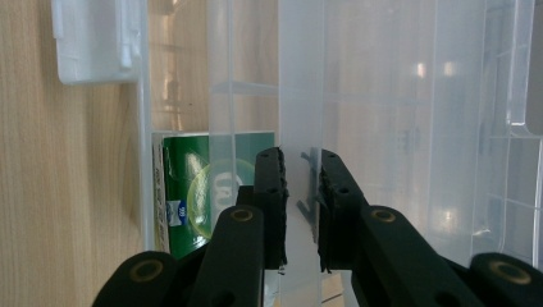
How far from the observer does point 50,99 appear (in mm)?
185

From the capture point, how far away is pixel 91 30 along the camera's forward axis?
0.452 feet

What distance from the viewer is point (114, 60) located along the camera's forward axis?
12.6cm

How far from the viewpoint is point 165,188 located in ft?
0.513

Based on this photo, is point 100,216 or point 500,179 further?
point 500,179

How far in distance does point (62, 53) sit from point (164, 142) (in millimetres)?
68

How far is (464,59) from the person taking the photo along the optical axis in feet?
0.865

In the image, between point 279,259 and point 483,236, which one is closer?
point 279,259

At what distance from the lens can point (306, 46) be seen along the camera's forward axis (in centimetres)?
9.4

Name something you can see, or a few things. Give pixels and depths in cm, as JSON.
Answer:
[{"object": "worktop", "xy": [63, 192], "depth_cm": 19.3}, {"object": "green packet", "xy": [197, 192], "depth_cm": 16.5}, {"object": "latch", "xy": [96, 41], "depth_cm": 13.6}]

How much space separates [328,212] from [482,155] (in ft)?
0.952

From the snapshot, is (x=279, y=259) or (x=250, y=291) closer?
(x=250, y=291)

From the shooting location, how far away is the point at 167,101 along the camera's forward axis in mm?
231

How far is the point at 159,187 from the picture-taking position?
0.522 ft

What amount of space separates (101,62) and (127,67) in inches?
0.82

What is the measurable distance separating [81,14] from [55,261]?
0.164m

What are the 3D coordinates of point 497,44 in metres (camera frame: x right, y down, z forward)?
(0.227, -0.110, 0.277)

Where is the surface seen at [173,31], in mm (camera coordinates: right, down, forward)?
(-81, -101, 229)
